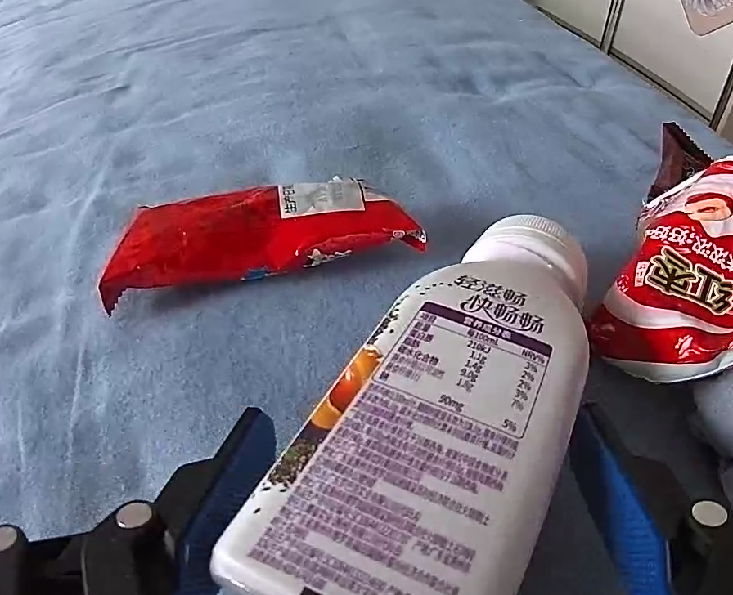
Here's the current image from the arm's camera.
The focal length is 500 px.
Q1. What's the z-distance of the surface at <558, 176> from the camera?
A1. It's about 9.1 in away.

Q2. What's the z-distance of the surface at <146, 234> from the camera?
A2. It's about 6.3 in away.

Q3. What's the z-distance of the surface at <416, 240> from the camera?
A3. It's about 6.7 in away.

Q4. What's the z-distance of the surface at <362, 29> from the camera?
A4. It's about 14.9 in away.

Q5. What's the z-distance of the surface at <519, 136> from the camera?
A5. It's about 10.1 in away.

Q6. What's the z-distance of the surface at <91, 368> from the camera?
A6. It's about 5.9 in away.

